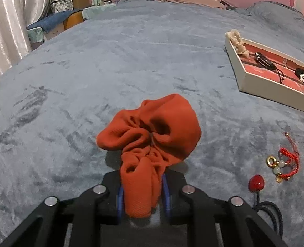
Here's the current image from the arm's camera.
The orange scrunchie @ column 153, row 133 sits 0.10 m from the camera.
Looking through the camera, pixel column 204, row 26 is about 0.51 m away.
Measured in 3D, the distance from the orange scrunchie @ column 153, row 133 to pixel column 277, row 156 is 0.16 m.
The distance of pixel column 157, row 149 from pixel column 166, row 137 is about 0.01 m.
Between pixel column 174, row 80 and pixel column 166, row 137, the lens is nearest to pixel column 166, row 137.
Comparing pixel column 157, row 149 and pixel column 266, row 122, the more distant object is pixel column 266, row 122.
Taking depth into account, pixel column 36, row 93 and pixel column 266, row 122 are 0.35 m apart.
